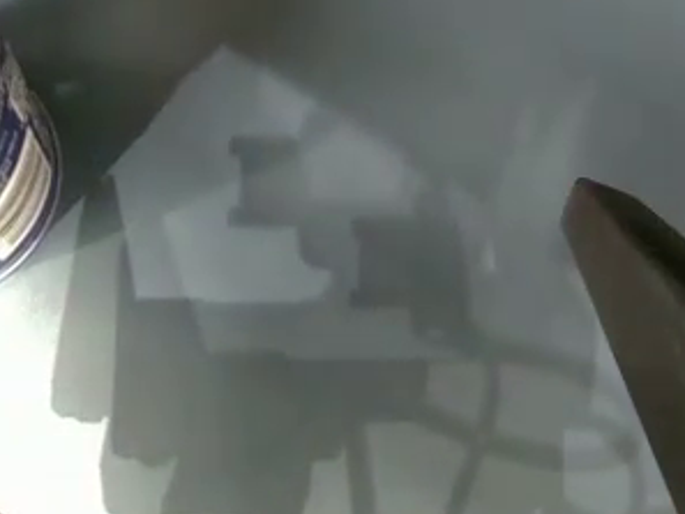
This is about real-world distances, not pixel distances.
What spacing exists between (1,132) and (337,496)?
127 millimetres

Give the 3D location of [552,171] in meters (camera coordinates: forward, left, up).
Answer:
(0.244, -0.063, 0.027)

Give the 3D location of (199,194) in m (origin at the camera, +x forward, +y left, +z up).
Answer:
(0.211, 0.041, 0.018)

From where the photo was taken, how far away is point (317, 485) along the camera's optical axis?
202 mm

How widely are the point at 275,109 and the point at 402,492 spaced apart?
0.114 meters

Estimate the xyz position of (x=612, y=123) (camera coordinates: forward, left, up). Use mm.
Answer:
(254, -84, 43)

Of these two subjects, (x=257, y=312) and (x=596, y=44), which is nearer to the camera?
(x=257, y=312)

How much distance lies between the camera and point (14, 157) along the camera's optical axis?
5.89 inches

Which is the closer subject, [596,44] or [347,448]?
[347,448]

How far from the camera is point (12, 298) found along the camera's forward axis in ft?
0.624

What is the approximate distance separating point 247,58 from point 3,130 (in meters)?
0.101

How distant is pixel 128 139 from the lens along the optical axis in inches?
8.24

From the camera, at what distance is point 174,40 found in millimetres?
220

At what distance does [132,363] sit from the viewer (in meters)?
0.196

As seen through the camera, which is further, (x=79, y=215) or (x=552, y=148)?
(x=552, y=148)

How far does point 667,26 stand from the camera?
0.879ft

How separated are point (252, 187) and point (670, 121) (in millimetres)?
140

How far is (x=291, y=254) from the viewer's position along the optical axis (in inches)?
8.47

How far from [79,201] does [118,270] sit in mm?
23

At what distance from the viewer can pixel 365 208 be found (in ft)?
0.736

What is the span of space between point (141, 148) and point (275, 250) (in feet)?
0.159
